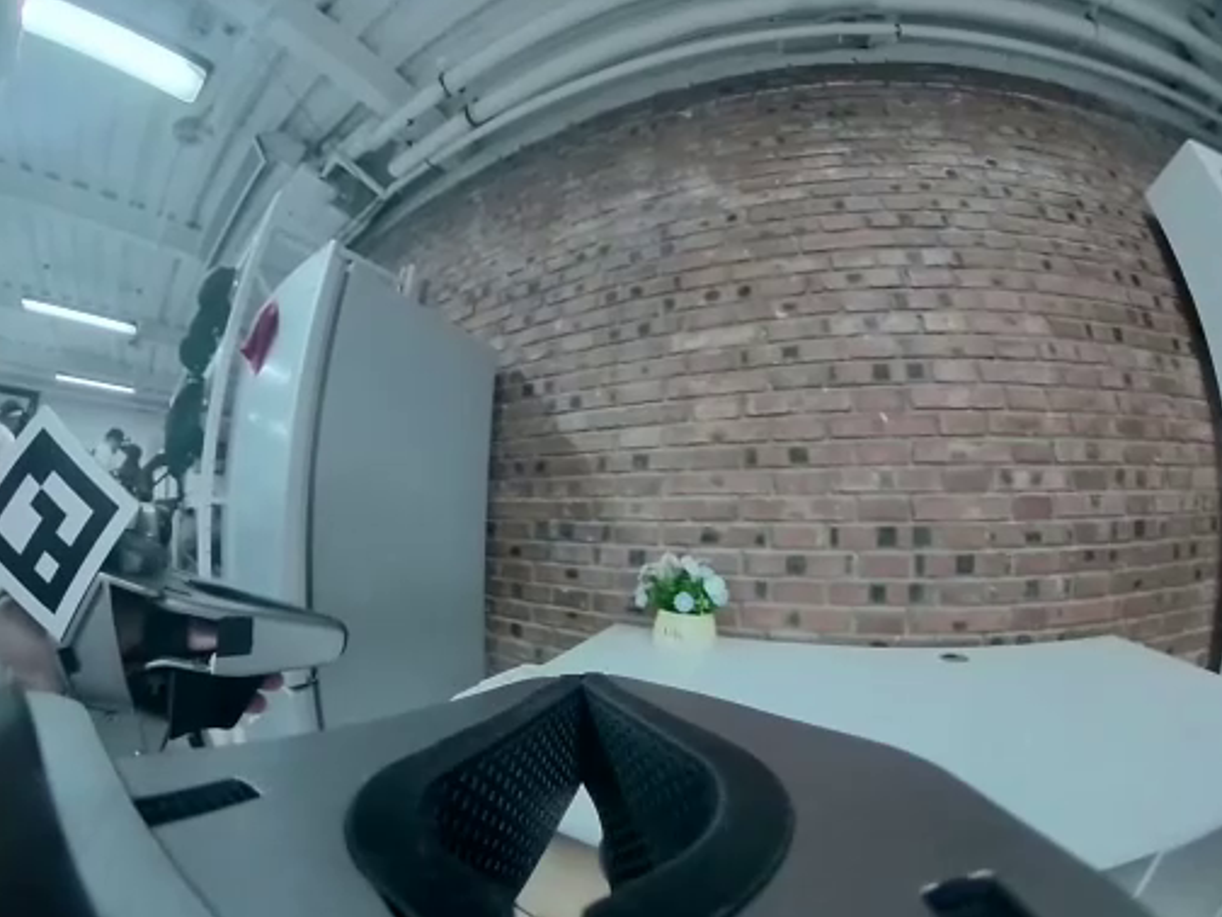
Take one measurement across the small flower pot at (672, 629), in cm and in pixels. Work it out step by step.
Actual span ≈ 11.6 cm
Edge pixels: (656, 627), (716, 633)
Apparent span = sqrt((716 - 656)^2 + (633 - 627)^2) = 60 px
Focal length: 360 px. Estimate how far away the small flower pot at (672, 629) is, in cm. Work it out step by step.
Depth = focal length * actual span / apparent span = 360 * 11.6 / 60 = 69.6 cm
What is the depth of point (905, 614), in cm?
59.1
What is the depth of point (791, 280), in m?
0.722
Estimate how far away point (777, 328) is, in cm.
73.5
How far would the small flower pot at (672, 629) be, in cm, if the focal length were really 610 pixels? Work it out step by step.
Depth = focal length * actual span / apparent span = 610 * 11.6 / 60 = 117.9 cm
